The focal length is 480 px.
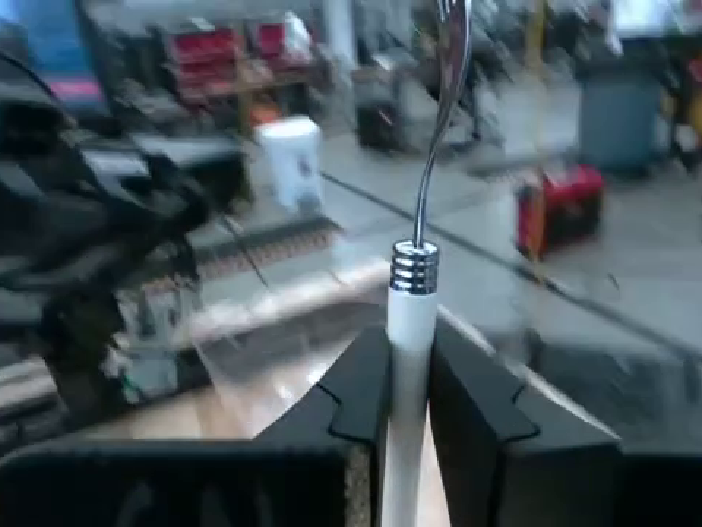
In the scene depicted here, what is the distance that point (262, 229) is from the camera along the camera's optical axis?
127.44 inches

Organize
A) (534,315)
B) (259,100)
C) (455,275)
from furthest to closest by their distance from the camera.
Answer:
(259,100) → (455,275) → (534,315)

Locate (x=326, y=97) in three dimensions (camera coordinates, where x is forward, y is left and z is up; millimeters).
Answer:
(4426, 225, 1558)

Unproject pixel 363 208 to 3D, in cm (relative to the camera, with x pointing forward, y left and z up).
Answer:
(341.6, -9.1, 39.6)

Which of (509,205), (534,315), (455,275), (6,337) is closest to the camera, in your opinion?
(6,337)

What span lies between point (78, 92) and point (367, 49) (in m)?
3.92

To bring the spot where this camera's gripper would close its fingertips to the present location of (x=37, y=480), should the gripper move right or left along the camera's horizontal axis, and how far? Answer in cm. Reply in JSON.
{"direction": "left", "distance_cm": 3.5}

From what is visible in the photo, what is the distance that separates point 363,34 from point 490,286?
2.94 m

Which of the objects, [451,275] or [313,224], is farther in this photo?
[313,224]

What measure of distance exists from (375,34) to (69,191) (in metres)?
4.36

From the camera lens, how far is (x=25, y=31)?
0.79 m

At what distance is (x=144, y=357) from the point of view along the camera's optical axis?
20.67 inches

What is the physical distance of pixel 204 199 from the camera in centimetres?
65.3

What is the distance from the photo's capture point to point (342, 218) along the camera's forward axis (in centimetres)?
326.2

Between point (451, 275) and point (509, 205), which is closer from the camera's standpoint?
point (451, 275)

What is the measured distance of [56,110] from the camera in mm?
353

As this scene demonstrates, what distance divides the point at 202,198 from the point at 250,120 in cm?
366.4

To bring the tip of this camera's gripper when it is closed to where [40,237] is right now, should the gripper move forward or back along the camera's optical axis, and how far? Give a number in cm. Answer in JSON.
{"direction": "forward", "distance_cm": 19.0}

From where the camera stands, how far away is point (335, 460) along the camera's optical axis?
3.5 cm

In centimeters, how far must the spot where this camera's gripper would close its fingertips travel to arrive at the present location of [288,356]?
45.8

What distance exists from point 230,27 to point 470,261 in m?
2.76

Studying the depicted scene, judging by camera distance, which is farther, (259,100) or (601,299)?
(259,100)

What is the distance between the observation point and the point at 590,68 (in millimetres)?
3204

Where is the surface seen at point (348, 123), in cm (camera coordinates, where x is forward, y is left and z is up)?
(458.6, 2.0, 135.8)

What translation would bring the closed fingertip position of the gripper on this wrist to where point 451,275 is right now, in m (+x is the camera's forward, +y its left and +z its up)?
(2.423, -0.528, -0.048)

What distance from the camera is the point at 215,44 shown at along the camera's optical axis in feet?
12.42

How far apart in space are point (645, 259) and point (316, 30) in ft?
10.89
